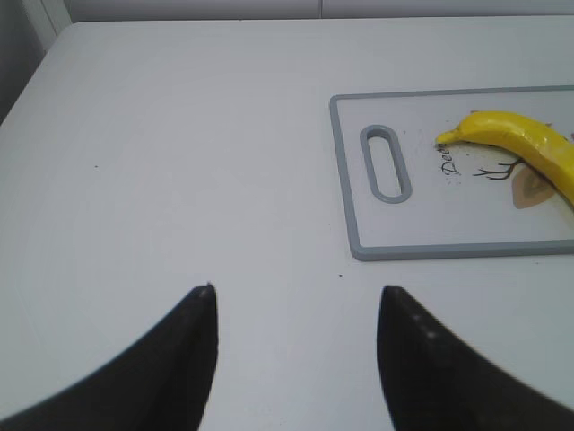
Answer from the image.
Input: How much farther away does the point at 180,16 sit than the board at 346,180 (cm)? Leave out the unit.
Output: 22.8
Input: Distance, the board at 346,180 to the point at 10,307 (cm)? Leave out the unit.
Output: 31.8
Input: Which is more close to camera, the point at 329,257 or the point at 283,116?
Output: point at 329,257
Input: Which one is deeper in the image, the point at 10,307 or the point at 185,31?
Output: point at 185,31
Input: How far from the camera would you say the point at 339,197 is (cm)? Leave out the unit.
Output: 43.5
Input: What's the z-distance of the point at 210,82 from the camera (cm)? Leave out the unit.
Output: 55.8
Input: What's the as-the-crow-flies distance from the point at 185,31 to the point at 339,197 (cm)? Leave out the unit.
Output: 37.0
